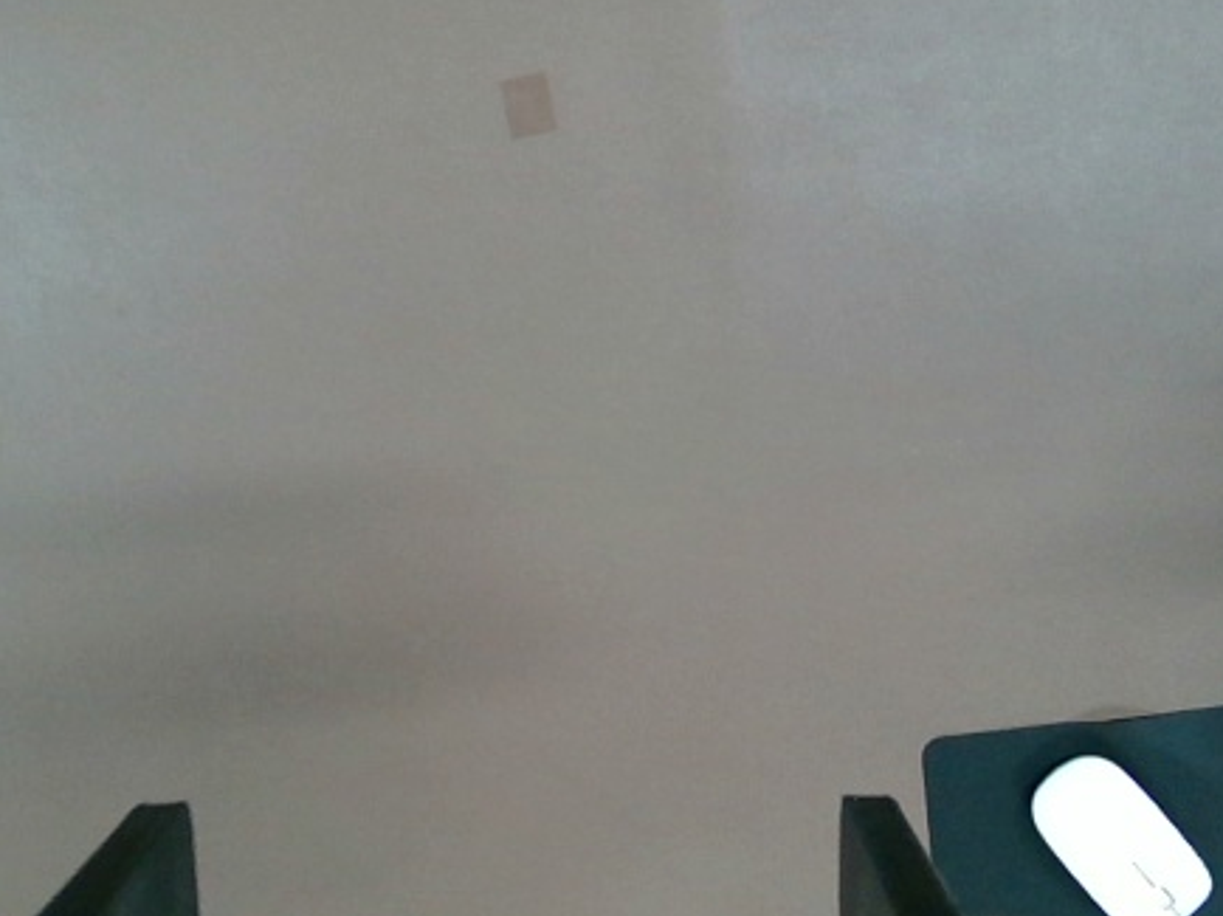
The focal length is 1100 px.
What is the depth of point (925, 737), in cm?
58.7
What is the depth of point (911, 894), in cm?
12.0
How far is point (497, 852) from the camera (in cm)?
59.7
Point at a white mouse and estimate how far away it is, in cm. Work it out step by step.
Location: (1111, 838)
Opposite edges: (1077, 881), (1158, 812)
Apparent span = sqrt((1158 - 1077)^2 + (881 - 812)^2) = 106 px
True span: about 5.7 cm
Distance from the camera = focal length * true span / apparent span = 1100 * 5.7 / 106 = 59.2 cm
